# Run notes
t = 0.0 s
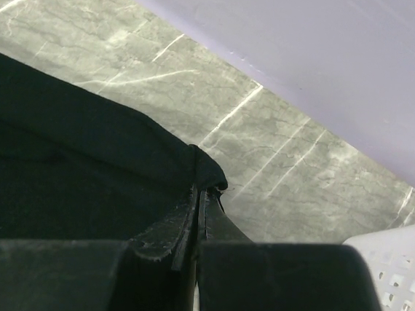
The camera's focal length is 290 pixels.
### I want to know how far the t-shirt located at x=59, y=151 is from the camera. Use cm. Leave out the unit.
17.7

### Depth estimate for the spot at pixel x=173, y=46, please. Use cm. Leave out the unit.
20.3

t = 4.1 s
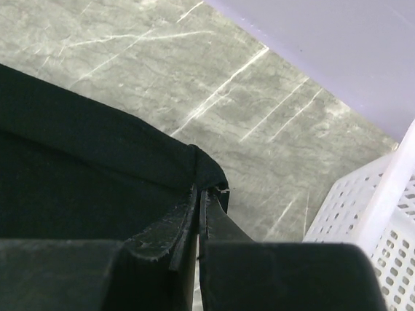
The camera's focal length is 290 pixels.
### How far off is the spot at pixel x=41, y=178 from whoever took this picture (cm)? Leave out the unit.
19.3

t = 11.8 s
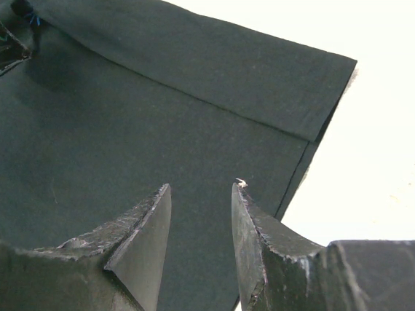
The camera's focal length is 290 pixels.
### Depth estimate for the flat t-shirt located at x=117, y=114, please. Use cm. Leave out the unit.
37.0

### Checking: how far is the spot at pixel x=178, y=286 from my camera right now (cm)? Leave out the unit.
31.5

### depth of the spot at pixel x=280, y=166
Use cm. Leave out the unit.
30.4

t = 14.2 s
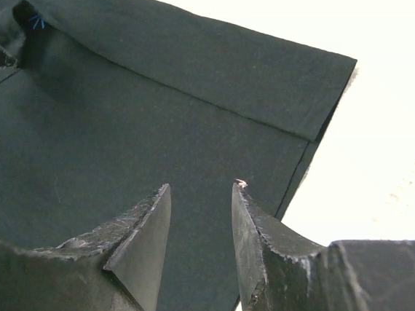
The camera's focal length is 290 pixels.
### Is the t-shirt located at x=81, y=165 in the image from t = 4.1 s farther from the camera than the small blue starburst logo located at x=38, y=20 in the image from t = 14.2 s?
No.

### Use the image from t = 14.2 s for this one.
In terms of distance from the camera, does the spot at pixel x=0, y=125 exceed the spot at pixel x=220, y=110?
Yes.

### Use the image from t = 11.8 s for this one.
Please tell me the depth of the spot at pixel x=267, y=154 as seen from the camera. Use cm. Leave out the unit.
31.0

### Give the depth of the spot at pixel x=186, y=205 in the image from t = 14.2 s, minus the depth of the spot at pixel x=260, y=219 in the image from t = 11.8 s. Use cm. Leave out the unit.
23.2

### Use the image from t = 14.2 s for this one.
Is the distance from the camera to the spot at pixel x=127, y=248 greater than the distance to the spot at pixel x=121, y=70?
No.

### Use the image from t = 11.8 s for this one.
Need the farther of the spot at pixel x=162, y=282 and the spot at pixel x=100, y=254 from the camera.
spot at pixel x=162, y=282

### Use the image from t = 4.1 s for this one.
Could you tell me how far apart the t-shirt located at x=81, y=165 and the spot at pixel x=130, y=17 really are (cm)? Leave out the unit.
12.3

